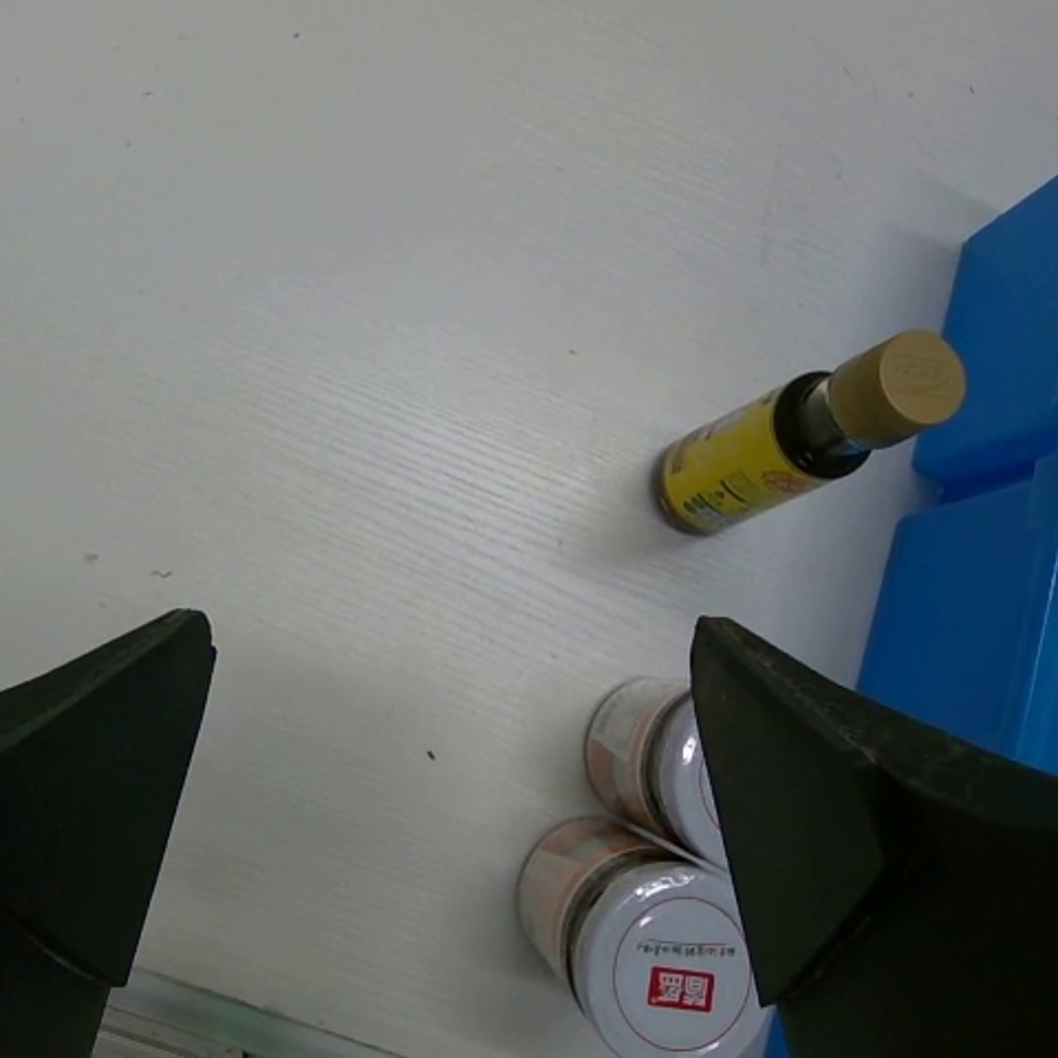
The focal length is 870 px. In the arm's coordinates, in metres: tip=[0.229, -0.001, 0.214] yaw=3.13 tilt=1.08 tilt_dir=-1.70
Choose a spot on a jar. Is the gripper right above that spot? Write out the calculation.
Jar: at (649, 772)
Where the gripper would land: (358, 669)
Offset right in the image: about 0.089 m
Offset up in the image: about -0.035 m
Image right, in the arm's axes = (cos(yaw), sin(yaw)) = (cos(3.13), sin(3.13)) = (-1.000, 0.012)
Image up, in the arm's axes = (-sin(yaw), cos(yaw)) = (-0.012, -1.000)
Move = offset right * image right + offset up * image up = 0.089 * (-1.000, 0.012) + (-0.035) * (-0.012, -1.000) = (-0.089, 0.036) m
Goal = tip + move = (0.229, -0.001) + (-0.089, 0.036) = (0.140, 0.035) m
Length of the move = sqrt((-0.089)^2 + 0.036^2) = 0.096 m
Lined up (within 0.02 m)? 0.096 >= 0.02, so no
